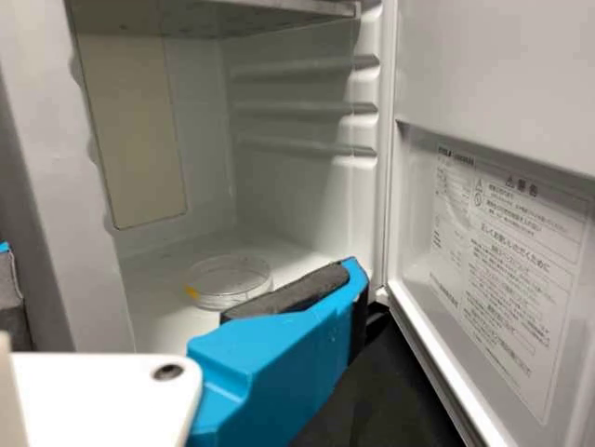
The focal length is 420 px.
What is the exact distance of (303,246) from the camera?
0.556 m

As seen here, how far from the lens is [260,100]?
538 millimetres

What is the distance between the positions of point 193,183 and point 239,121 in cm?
10.9

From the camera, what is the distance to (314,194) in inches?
20.23

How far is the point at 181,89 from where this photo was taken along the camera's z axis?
554mm

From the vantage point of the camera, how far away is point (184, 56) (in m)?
0.545

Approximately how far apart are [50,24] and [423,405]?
1.213ft

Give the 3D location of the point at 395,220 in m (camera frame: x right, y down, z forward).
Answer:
(0.106, 0.000, 0.437)

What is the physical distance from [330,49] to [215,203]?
28.6 cm

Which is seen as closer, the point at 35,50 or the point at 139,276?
the point at 35,50

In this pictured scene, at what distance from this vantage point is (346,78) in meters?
0.426

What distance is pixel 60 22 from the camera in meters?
0.172

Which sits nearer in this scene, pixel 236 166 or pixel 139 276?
pixel 139 276

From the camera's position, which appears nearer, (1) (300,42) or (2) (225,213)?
(1) (300,42)

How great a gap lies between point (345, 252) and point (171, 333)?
0.214 m

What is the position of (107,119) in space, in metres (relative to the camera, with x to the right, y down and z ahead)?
(-0.230, -0.124, 0.516)

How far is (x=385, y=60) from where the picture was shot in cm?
39.2
